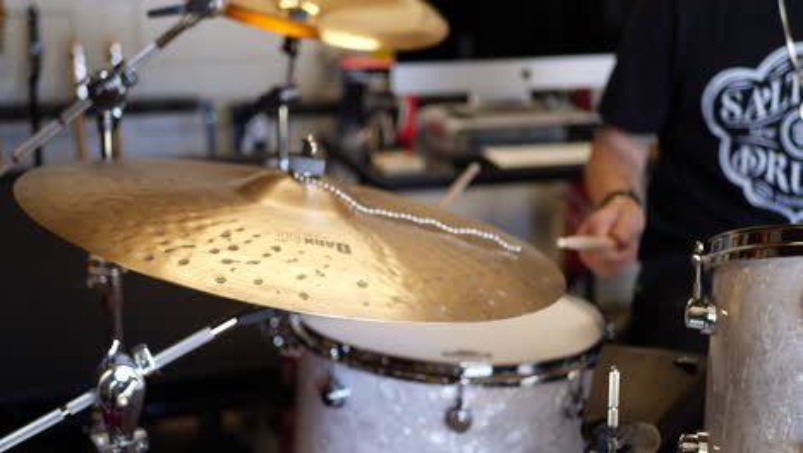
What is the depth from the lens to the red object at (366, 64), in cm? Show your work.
Edges: (339, 63), (393, 63)
Physical span across the line of sight ≈ 14.8 cm
Span in pixels = 393 - 339 = 54 px
Focal length ≈ 1020 px
Depth = focal length × physical span / span in pixels = 1020 × 14.8 / 54 = 279.6 cm
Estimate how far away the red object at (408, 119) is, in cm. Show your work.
Edges: (411, 95), (404, 148)
Physical span across the line of sight ≈ 14.1 cm
Span in pixels = √((411 - 404)² + (148 - 95)²) = 53 px
Depth = focal length × physical span / span in pixels = 1020 × 14.1 / 53 = 271.4 cm
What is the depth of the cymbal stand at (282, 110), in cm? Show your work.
Edges: (289, 35), (277, 166)
Physical span across the line of sight ≈ 20.0 cm
Span in pixels = √((289 - 277)² + (166 - 35)²) = 132 px
Depth = focal length × physical span / span in pixels = 1020 × 20.0 / 132 = 154.5 cm
